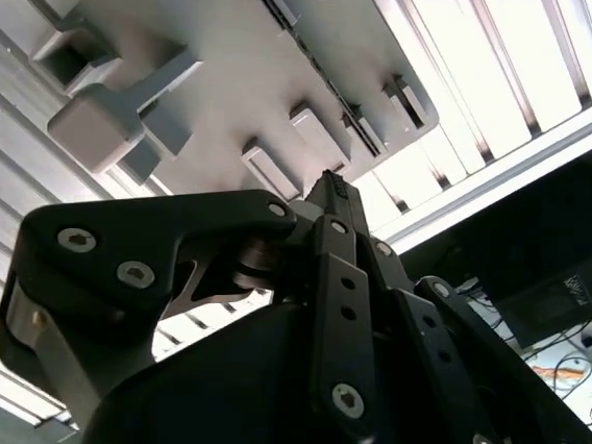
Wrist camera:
1. Of the spot at pixel column 314, row 165 and the spot at pixel column 188, row 391, is the latter farther from the camera? Return a boolean.
false
2. camera-to-spot at pixel column 451, row 172 minus camera-to-spot at pixel column 177, row 72? Use centimeters. Answer in a sentence.
The front-to-back separation from the spot at pixel column 177, row 72 back to the spot at pixel column 451, row 172 is 8.7 cm.
3. Less than 15 cm between the lens and the spot at pixel column 516, row 30? Return a boolean.
false
4. How far is the spot at pixel column 119, row 292 from me, looking through this camera? Use centimeters. Answer in a sentence.
From the look of it, the spot at pixel column 119, row 292 is 7.1 cm from the camera.
